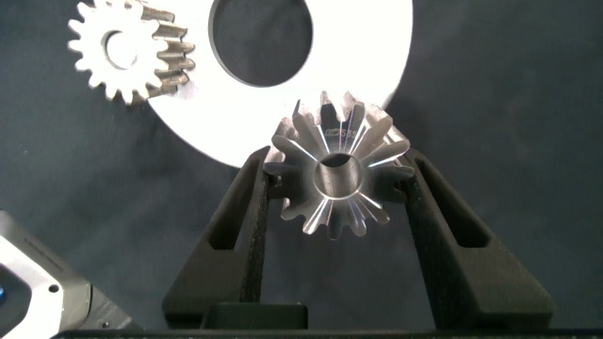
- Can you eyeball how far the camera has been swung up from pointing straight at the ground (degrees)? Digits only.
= 21
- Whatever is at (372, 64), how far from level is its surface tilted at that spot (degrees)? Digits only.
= 2
